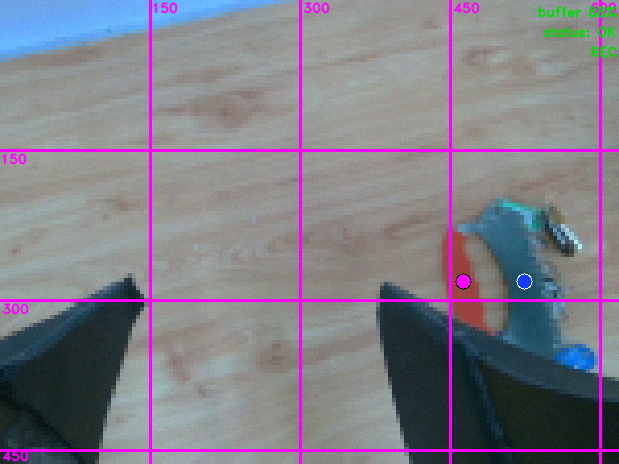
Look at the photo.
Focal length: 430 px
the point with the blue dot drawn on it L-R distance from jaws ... right by 10 inches
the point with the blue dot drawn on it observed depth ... 16 inches
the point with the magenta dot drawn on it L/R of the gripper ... right
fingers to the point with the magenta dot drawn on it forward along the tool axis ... 6 inches
